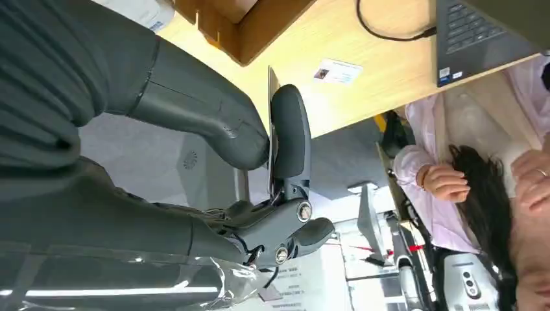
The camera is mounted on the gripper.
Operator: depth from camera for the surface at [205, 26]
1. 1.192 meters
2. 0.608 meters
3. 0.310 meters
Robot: 3
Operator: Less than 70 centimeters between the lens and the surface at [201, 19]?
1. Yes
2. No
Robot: 1
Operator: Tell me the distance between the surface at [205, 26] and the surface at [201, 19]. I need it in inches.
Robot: 0.4 inches
